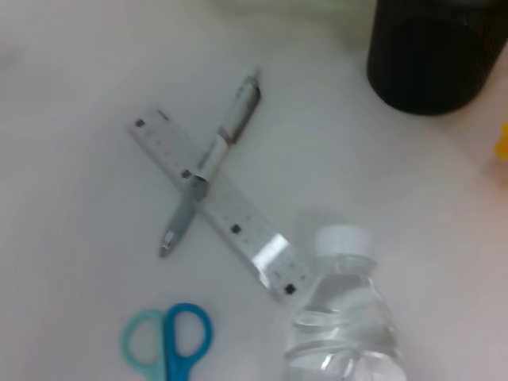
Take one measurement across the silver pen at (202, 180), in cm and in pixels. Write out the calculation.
Real span ≈ 14.4 cm
Endpoints: (161, 256), (258, 77)
Apparent span = sqrt((258 - 161)^2 + (256 - 77)^2) = 204 px
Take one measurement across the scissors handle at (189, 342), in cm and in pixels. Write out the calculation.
Real span ≈ 2.6 cm
Endpoints: (165, 342), (211, 342)
Apparent span = 211 - 165 = 46 px
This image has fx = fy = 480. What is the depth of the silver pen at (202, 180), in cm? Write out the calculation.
Distance from the camera = focal length * real span / apparent span = 480 * 14.4 / 204 = 33.9 cm
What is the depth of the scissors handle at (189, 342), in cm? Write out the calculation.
Distance from the camera = focal length * real span / apparent span = 480 * 2.6 / 46 = 27.1 cm
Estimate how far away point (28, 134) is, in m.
0.349
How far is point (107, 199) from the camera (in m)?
0.322
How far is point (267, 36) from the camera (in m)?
0.358
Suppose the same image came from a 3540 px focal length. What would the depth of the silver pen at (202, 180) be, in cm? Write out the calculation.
Distance from the camera = focal length * real span / apparent span = 3540 * 14.4 / 204 = 249.9 cm
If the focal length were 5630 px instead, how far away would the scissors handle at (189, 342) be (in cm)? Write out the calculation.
Distance from the camera = focal length * real span / apparent span = 5630 * 2.6 / 46 = 318.2 cm
